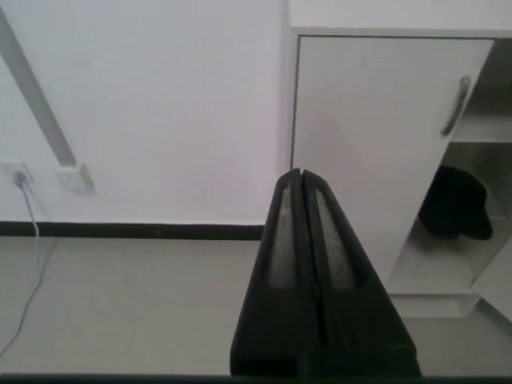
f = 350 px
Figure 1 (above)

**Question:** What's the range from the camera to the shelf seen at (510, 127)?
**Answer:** 631 mm

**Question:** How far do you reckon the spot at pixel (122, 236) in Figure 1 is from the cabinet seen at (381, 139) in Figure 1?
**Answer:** 897 mm

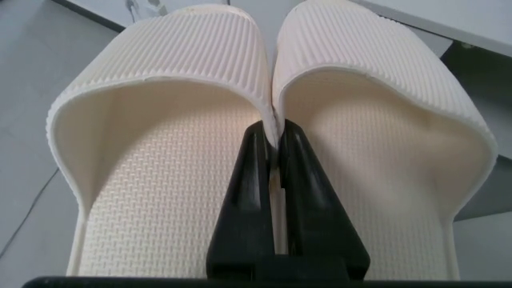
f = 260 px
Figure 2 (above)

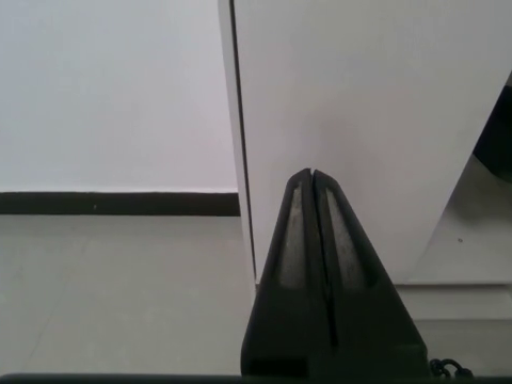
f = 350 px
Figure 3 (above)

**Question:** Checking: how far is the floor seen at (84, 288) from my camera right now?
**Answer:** 721 mm

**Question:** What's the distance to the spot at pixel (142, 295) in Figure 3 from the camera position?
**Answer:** 702 mm

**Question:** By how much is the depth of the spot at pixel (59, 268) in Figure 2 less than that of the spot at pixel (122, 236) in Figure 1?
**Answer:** 290 mm

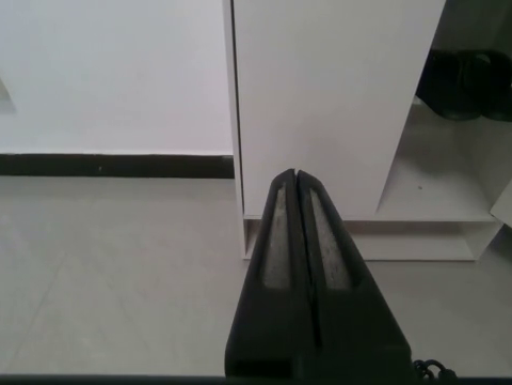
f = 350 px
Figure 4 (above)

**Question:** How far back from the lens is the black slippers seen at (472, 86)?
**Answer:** 555 mm

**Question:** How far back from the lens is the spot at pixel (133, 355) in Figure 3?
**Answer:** 624 mm

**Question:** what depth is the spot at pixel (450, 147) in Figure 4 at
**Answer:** 802 mm

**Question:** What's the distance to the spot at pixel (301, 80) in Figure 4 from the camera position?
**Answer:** 463 mm

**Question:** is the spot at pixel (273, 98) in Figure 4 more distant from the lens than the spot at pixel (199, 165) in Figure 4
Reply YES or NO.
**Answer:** NO

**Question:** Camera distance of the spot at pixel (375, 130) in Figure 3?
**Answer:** 341 mm

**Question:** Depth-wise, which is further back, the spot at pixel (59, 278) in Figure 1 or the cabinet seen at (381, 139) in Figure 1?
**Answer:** the spot at pixel (59, 278) in Figure 1

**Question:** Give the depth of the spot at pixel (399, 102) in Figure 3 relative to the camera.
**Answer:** 318 mm

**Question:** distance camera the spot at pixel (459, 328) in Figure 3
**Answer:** 619 mm

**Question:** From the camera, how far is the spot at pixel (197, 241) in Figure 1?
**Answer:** 1138 mm

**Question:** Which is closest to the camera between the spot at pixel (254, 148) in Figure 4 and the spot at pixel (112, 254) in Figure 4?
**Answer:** the spot at pixel (254, 148) in Figure 4

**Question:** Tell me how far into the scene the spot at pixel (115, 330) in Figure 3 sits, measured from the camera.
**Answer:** 656 mm

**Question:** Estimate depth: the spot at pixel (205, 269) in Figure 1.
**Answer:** 1071 mm

